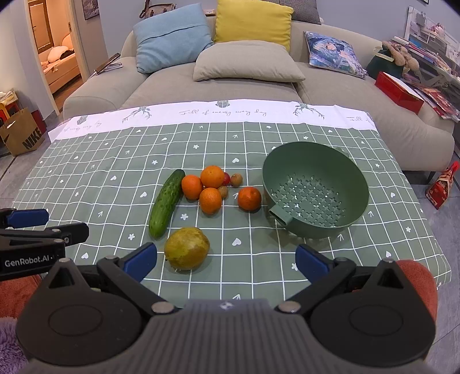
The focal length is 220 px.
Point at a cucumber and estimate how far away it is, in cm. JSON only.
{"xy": [163, 206], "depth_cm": 36.5}
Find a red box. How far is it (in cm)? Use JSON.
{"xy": [387, 87], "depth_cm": 77.7}
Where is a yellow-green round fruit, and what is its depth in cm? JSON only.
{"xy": [187, 247], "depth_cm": 29.1}
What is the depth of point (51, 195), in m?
0.433
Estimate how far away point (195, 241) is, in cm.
29.7
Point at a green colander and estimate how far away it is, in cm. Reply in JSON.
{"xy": [316, 191], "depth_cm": 41.9}
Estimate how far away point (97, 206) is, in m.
0.408
